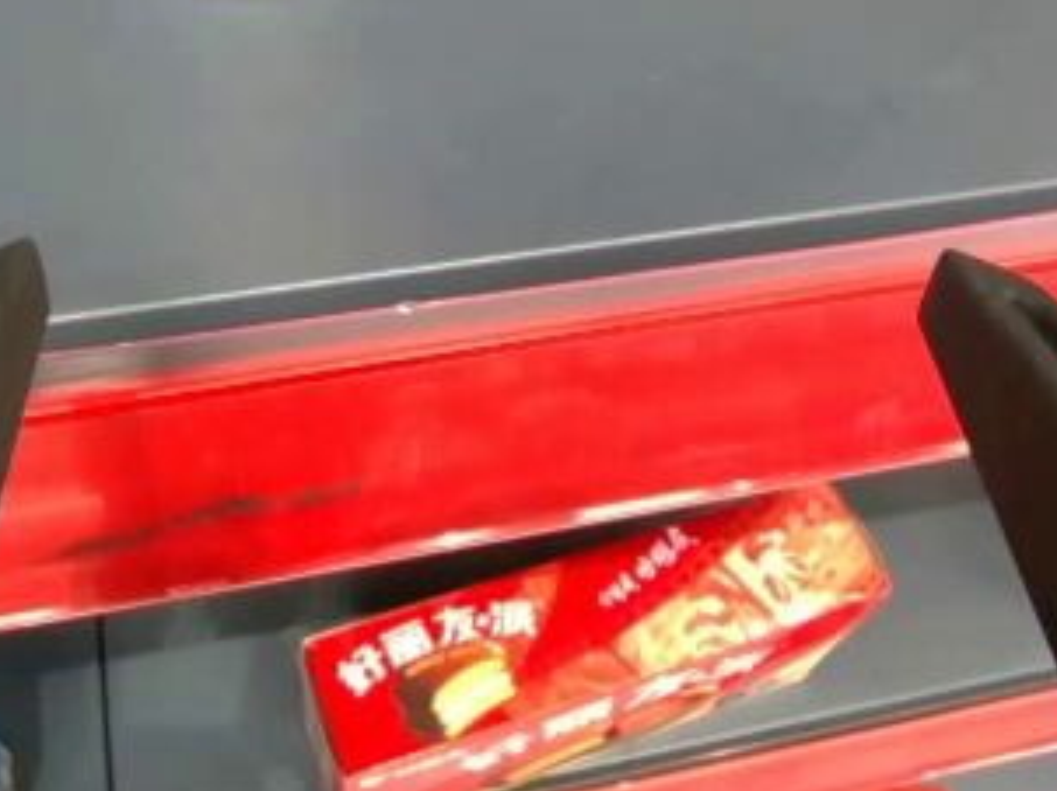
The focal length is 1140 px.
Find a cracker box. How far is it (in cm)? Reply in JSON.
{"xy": [481, 684], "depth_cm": 43.0}
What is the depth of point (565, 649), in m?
0.44
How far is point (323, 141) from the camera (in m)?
0.19
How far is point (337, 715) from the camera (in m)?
0.43
